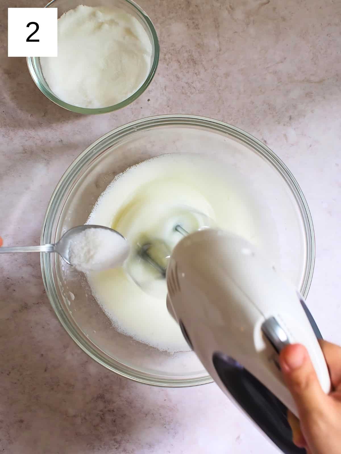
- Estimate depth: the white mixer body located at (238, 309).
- Approximately 364 millimeters.
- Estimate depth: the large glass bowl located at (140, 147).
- Approximately 534 millimeters.
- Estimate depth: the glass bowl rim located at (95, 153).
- Approximately 512 millimeters.
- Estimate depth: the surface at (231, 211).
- Approximately 532 millimeters.
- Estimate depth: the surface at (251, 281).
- Approximately 368 millimeters.
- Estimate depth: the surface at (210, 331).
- Approximately 377 millimeters.
